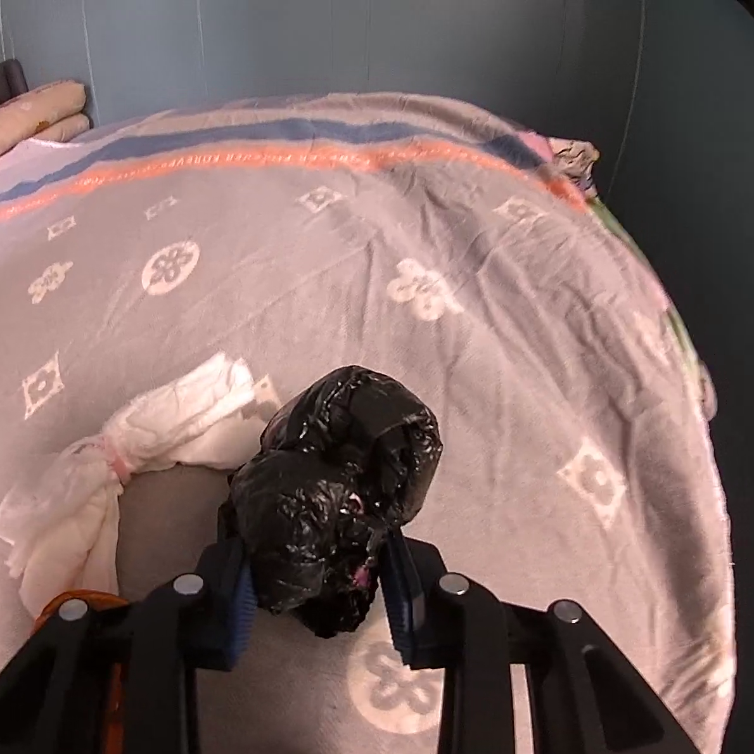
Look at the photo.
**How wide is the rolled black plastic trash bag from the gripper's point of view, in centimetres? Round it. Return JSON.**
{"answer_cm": 5}

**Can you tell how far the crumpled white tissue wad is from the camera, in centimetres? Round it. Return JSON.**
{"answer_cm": 14}

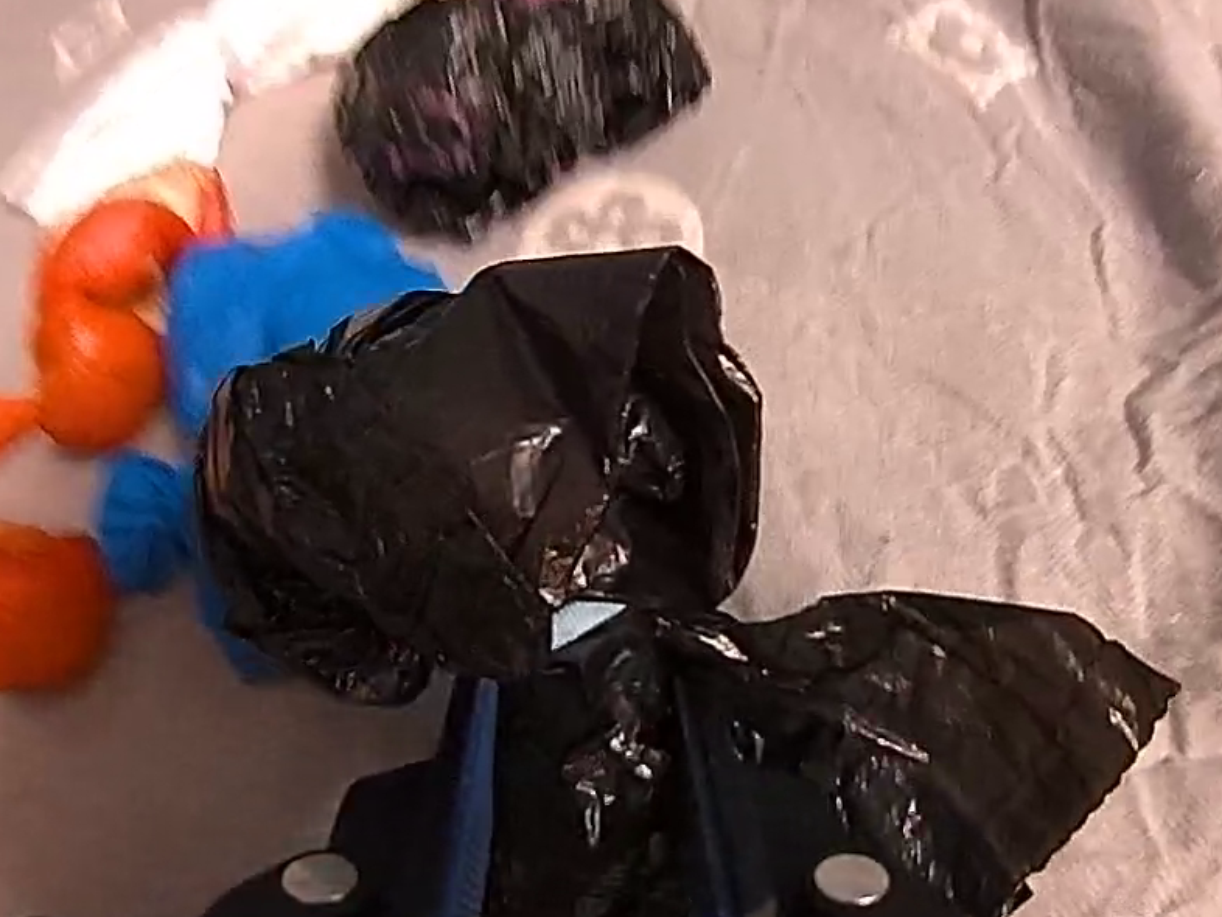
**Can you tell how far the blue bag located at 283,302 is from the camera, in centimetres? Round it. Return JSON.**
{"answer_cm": 19}

